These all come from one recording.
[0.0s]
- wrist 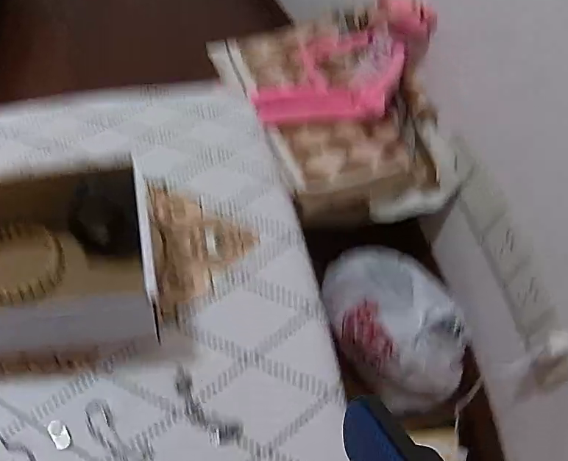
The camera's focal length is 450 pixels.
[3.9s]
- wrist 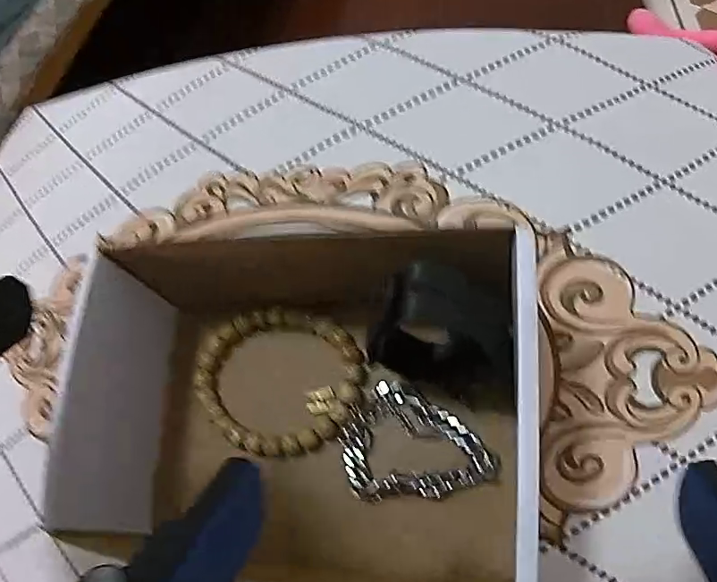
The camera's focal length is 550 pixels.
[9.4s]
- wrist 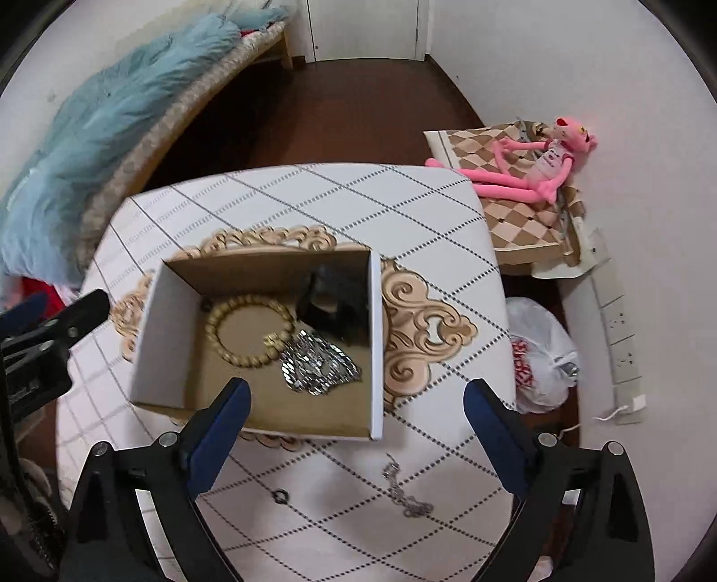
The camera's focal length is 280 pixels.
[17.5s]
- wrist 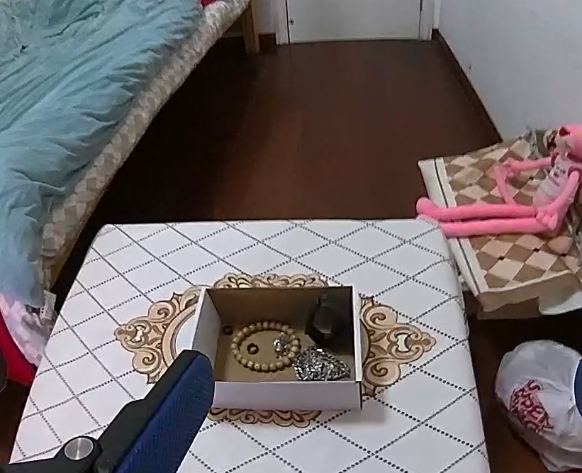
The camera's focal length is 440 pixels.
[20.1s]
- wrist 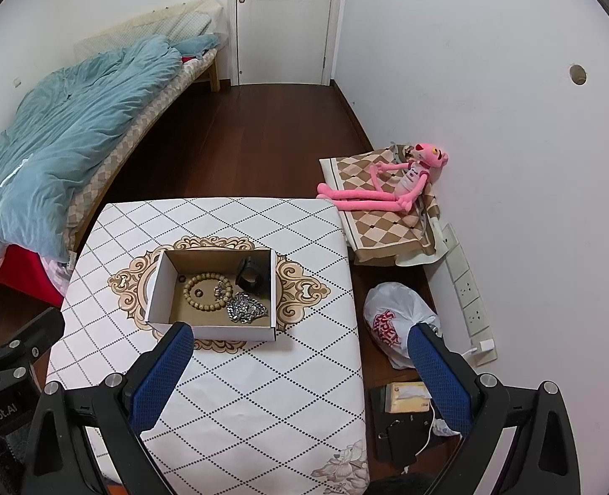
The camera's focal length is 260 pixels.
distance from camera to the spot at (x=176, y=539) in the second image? 8.6 cm.
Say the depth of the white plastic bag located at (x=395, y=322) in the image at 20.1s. 66.8 cm.
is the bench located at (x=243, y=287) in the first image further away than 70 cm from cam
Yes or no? No.
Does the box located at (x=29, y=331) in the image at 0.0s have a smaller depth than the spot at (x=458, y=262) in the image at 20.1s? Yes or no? Yes.
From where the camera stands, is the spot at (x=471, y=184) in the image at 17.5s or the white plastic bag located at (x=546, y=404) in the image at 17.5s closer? The white plastic bag located at (x=546, y=404) in the image at 17.5s.
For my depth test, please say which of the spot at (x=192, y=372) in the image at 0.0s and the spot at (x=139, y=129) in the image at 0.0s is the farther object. The spot at (x=139, y=129) in the image at 0.0s.
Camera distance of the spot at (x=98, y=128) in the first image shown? 43.4 cm.
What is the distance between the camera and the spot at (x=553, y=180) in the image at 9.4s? 44.4 cm.
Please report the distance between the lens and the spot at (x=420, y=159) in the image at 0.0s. 82.3 cm.
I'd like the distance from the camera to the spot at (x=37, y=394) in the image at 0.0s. 26.6 cm.
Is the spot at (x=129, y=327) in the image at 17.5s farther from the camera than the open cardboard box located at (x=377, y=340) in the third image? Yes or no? Yes.
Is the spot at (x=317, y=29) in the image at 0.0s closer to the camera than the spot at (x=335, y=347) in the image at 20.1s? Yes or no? No.
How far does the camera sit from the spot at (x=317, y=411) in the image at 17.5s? 45.0 cm.
